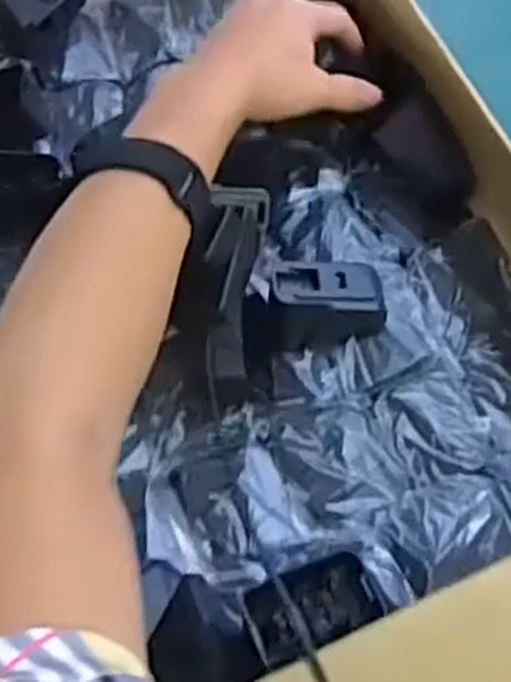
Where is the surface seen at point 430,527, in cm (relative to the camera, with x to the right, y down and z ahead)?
(9.2, 9.7, 48.0)

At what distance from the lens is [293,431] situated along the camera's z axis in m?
0.52

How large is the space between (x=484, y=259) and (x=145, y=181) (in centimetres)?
23.2

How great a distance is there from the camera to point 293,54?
0.52 meters

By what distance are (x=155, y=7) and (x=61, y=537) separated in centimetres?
46.6

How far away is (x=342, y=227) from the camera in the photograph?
57.3cm

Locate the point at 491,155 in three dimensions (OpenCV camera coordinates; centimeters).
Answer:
(13.5, -10.6, 51.2)

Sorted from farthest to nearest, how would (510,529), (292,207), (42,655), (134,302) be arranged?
(292,207)
(510,529)
(134,302)
(42,655)

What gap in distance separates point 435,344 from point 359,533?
0.12 meters

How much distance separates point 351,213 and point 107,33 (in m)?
0.23

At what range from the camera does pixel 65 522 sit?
31.7 centimetres

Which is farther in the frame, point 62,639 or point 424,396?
point 424,396

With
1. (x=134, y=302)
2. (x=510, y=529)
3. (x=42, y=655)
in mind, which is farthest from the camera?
(x=510, y=529)

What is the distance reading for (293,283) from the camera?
52.1 centimetres

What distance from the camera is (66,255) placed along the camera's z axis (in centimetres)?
38.5

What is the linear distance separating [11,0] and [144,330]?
34.5 centimetres

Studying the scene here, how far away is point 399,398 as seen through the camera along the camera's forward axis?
0.52 meters

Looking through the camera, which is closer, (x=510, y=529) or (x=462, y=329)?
(x=510, y=529)

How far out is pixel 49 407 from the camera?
34.6 centimetres

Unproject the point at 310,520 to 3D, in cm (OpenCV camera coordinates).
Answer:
(3.0, 9.8, 50.7)

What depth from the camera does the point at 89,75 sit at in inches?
25.40

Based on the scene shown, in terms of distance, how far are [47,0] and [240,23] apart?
7.25 inches

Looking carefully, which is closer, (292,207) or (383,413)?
(383,413)
